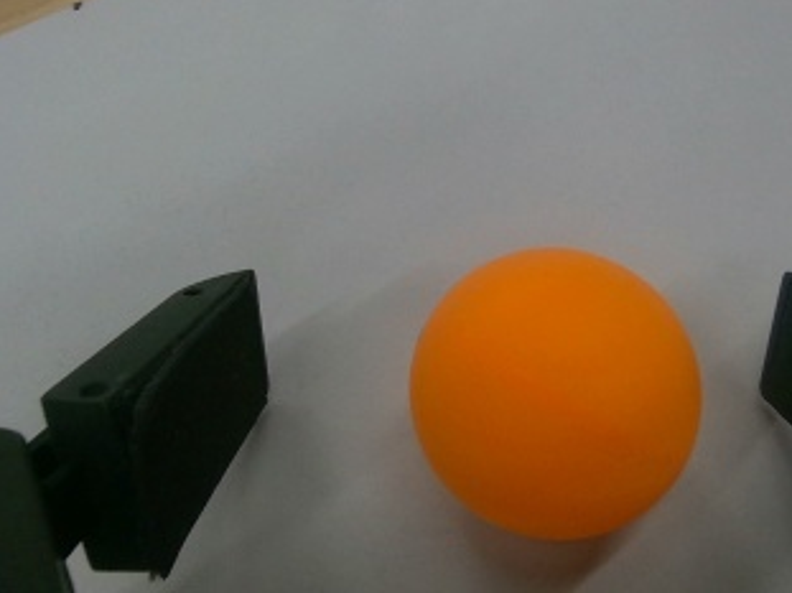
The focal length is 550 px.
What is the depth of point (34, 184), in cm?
12.4
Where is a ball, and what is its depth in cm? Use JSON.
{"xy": [553, 393], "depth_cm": 6.7}
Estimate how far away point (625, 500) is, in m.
0.070
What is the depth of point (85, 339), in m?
0.107
